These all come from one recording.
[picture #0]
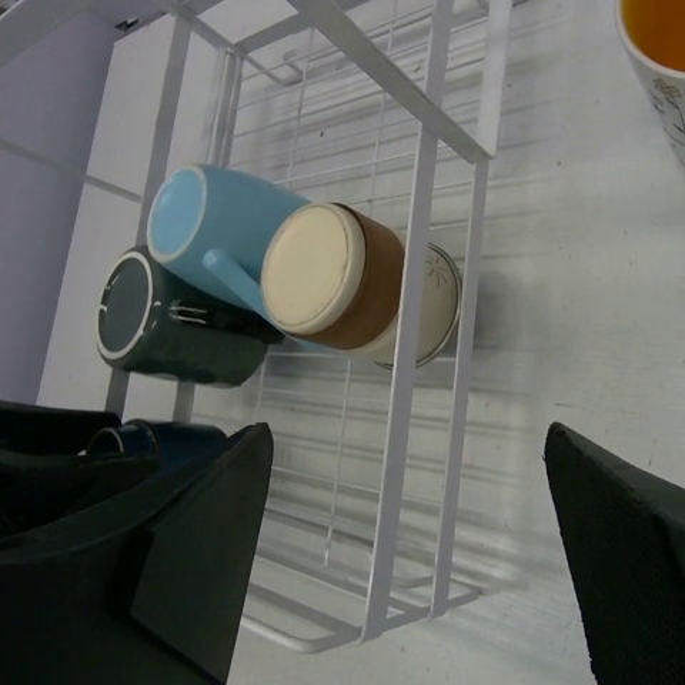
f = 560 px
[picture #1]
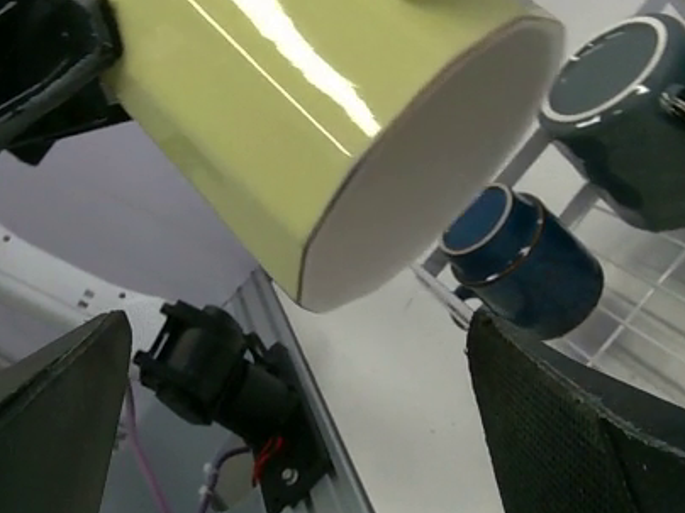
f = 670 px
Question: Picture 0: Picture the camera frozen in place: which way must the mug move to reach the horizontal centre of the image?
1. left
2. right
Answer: 2.

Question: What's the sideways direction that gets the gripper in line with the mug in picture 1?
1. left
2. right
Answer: 2.

